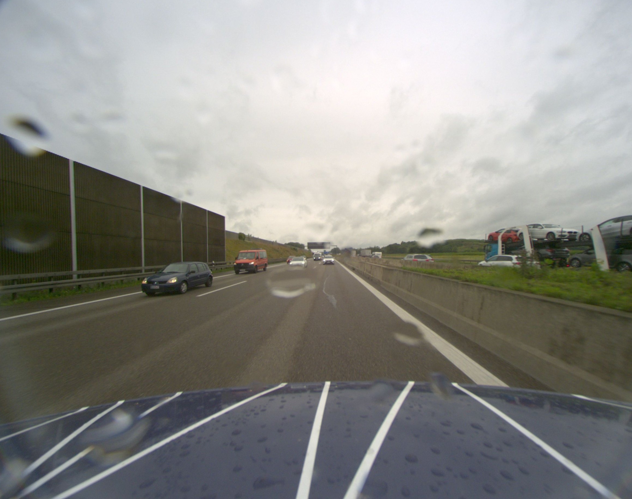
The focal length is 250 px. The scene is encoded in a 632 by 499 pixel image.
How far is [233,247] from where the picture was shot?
55425 millimetres

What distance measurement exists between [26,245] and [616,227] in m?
30.6

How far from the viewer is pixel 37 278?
1159 cm

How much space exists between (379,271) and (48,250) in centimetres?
1656

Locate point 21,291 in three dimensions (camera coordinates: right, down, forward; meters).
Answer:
(-12.15, 1.75, 10.87)

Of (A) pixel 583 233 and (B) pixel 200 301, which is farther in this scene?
(A) pixel 583 233

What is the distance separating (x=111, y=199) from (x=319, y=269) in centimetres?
1746

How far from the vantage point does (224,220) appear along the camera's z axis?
111ft

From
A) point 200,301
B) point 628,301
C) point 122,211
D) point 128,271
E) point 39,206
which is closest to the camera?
point 628,301

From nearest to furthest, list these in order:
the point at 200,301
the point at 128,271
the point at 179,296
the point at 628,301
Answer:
1. the point at 628,301
2. the point at 200,301
3. the point at 179,296
4. the point at 128,271

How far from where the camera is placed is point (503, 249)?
71.9 feet

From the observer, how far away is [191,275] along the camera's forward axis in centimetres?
1186

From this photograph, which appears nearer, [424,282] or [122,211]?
[424,282]

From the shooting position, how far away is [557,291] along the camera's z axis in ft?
14.6

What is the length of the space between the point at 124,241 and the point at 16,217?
5.83m

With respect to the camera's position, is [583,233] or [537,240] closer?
[583,233]

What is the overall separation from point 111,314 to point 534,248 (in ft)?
84.5

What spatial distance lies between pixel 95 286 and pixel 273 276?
36.2 feet

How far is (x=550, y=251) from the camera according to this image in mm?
17438

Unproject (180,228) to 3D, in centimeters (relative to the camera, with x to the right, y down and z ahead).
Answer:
(-1268, -195, 2418)

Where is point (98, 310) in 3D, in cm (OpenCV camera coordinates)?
(-753, 214, 894)

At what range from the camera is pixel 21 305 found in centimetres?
1053

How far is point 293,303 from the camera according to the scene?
344 inches
